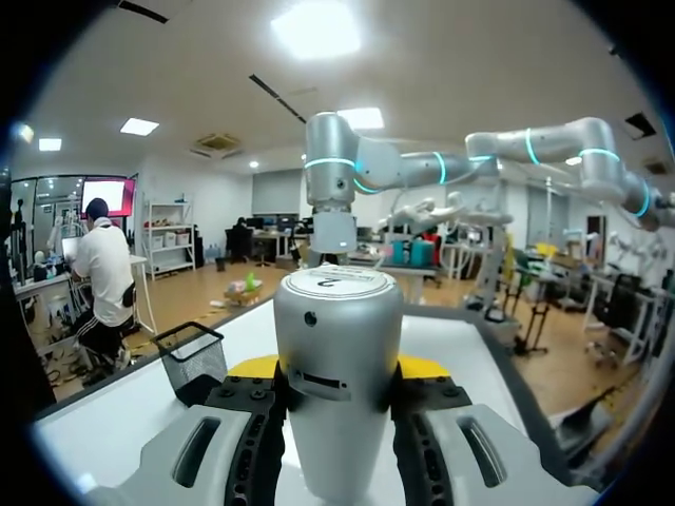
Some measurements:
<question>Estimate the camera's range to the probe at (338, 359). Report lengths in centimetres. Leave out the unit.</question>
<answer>7</answer>
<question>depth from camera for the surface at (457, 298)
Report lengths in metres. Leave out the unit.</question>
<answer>3.01</answer>
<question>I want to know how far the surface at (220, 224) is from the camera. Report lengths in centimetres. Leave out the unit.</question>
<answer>507</answer>
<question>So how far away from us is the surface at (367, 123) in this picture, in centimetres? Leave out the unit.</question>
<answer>290</answer>
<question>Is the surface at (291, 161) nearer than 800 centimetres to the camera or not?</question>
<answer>yes</answer>
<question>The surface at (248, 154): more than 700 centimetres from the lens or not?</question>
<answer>no</answer>
